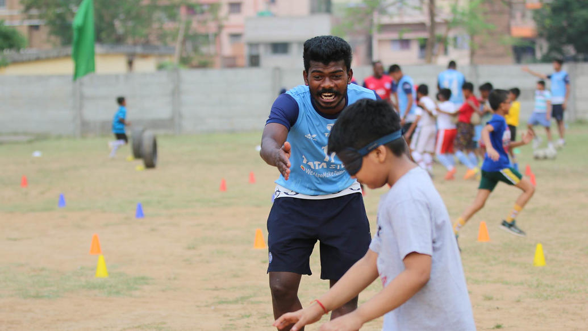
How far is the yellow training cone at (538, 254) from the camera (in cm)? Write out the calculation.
Endpoints: (539, 243), (539, 266)
Actual size ≈ 23.5 cm
Size in the image = 266 - 243 = 23 px
Focal length ≈ 750 px
Depth = focal length × actual size / size in the image = 750 × 23.5 / 23 = 766.3 cm
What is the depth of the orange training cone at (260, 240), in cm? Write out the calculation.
Endpoints: (259, 228), (259, 249)
Actual size ≈ 23.5 cm
Size in the image = 249 - 228 = 21 px
Depth = focal length × actual size / size in the image = 750 × 23.5 / 21 = 839.3 cm
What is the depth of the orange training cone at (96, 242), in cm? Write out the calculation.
Endpoints: (95, 233), (95, 254)
Actual size ≈ 23.8 cm
Size in the image = 254 - 233 = 21 px
Depth = focal length × actual size / size in the image = 750 × 23.8 / 21 = 850.0 cm
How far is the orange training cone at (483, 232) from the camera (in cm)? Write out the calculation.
Endpoints: (483, 221), (483, 242)
Actual size ≈ 24.8 cm
Size in the image = 242 - 221 = 21 px
Depth = focal length × actual size / size in the image = 750 × 24.8 / 21 = 885.7 cm
